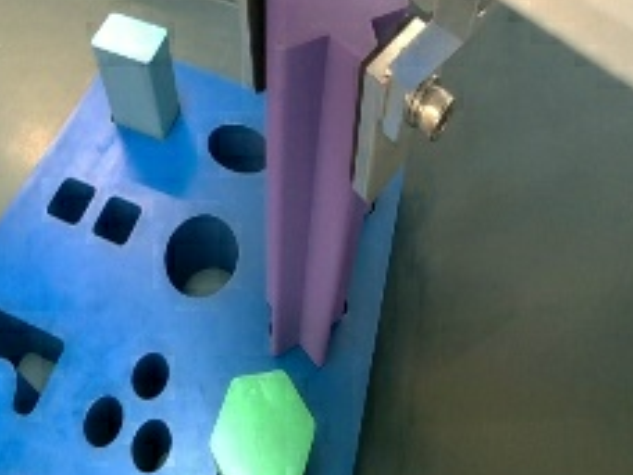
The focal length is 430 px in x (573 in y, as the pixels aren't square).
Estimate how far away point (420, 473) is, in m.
0.22
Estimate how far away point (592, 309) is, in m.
0.19
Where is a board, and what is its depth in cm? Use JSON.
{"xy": [93, 290], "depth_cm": 24.3}
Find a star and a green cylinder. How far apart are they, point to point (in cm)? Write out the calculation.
Star: at (315, 151), depth ≈ 14.7 cm
Green cylinder: at (265, 443), depth ≈ 16.5 cm
Gap across the image ≈ 8.4 cm
Depth gap = 16.5 − 14.7 = 1.8 cm
Straight-line distance = √(gap across the image² + depth gap²) = √(8.4² + 1.8²) = 8.6 cm
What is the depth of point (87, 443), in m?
0.21
